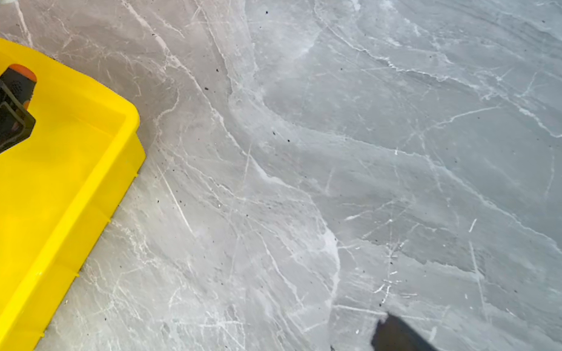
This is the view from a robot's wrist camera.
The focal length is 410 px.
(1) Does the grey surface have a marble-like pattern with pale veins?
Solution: Yes, the grey surface has pale, marble-like veins.
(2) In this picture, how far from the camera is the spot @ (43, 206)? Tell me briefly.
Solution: Roughly 13.0 inches from the viewpoint.
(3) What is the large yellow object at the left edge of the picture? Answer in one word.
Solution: Bin
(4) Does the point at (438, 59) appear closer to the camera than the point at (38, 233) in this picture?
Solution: No
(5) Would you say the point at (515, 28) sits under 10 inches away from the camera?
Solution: No
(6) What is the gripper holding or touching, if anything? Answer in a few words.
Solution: Nothing that can be seen.
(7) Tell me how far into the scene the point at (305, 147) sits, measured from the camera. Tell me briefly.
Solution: It's 14.8 inches away.
